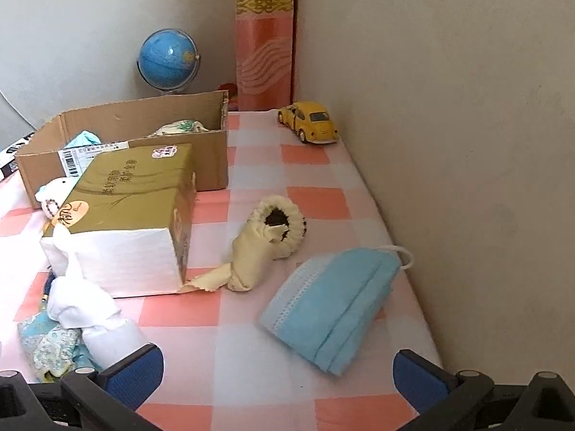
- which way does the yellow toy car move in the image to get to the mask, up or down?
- Down
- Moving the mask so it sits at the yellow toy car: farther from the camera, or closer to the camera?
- Farther
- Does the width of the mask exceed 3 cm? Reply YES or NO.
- YES
